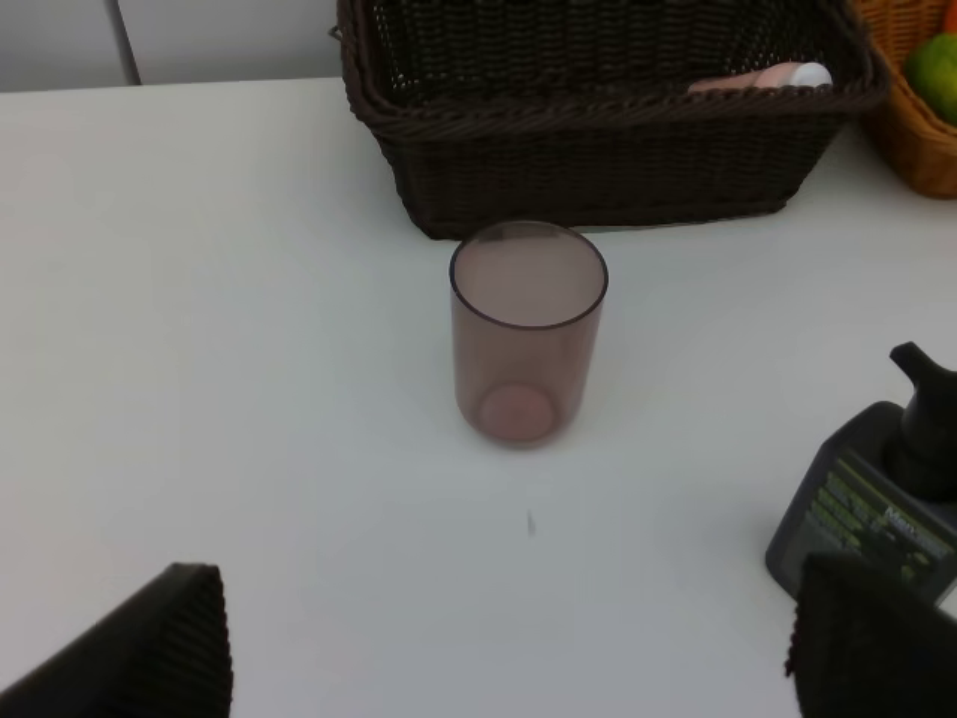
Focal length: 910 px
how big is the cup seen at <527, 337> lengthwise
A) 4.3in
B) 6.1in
A)
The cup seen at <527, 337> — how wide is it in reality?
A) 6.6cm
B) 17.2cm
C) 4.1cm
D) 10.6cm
A)
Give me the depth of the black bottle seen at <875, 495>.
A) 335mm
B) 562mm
A)
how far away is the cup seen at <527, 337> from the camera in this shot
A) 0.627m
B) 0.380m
B)
